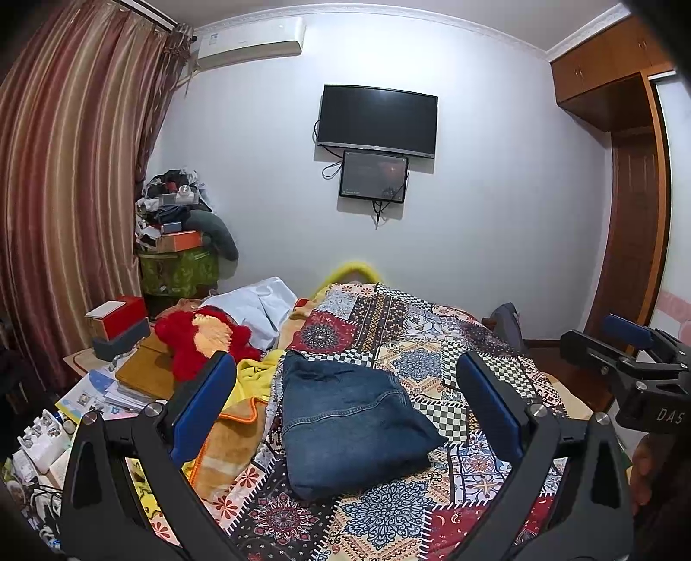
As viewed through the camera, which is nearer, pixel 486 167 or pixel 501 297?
pixel 486 167

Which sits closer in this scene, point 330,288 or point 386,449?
point 386,449

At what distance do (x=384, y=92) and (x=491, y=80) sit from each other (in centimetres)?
86.0

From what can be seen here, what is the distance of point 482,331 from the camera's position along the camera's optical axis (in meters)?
0.865

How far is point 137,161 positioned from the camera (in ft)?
4.532

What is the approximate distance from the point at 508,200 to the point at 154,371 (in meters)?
2.122

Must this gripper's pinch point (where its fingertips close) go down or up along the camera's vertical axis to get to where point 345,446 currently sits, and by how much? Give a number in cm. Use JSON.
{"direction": "down", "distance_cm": 21.4}

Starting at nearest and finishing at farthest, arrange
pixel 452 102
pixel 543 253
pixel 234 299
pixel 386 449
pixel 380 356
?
pixel 386 449 → pixel 380 356 → pixel 234 299 → pixel 452 102 → pixel 543 253

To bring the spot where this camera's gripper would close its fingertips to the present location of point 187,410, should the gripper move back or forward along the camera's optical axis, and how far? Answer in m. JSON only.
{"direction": "back", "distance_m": 0.062}

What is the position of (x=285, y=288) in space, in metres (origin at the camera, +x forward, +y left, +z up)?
(1.141, 0.265, -0.044)

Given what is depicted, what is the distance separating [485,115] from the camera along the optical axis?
1.416 metres

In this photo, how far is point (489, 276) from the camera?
173.0 centimetres

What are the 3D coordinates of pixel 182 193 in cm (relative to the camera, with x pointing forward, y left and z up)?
(144.3, 108.1, 55.6)

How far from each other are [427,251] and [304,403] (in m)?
1.485

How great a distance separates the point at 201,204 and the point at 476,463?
1.926 meters

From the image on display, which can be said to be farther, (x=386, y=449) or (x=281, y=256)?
(x=281, y=256)

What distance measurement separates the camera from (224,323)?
72.1 cm

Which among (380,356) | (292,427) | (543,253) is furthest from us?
(543,253)

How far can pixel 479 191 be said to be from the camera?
5.176ft

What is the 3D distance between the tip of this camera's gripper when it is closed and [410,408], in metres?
0.321

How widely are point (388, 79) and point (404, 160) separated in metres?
0.633

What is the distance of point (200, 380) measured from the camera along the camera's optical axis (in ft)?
0.271

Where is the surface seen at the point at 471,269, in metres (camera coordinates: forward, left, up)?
(1.729, -0.881, 0.066)

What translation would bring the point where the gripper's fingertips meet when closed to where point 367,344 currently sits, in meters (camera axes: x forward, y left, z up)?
(0.632, -0.063, -0.158)

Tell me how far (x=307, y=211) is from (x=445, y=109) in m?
1.195

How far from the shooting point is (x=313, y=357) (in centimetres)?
64.4

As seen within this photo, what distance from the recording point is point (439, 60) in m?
1.322
